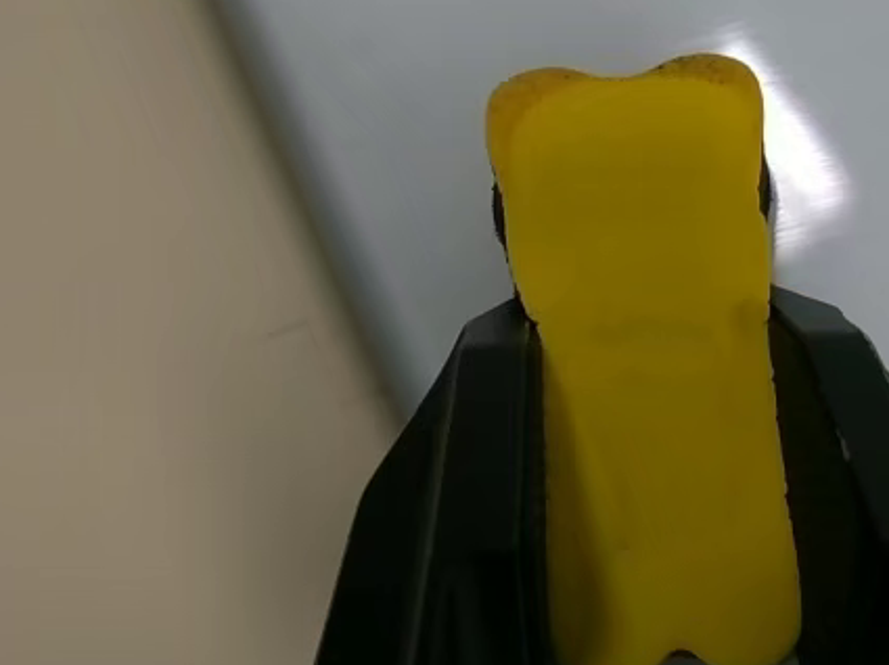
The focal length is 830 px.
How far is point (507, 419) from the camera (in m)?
0.07
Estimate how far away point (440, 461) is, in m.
0.07
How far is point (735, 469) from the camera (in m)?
0.08
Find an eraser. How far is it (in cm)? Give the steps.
Pixel: (641, 375)
Endpoints: (621, 78), (667, 658)
Size in the image = √((667 − 621)² + (658 − 78)²) = 582 px
True size ≈ 5.8 cm
Depth = focal length × true size / size in the image = 830 × 5.8 / 582 = 8.3 cm
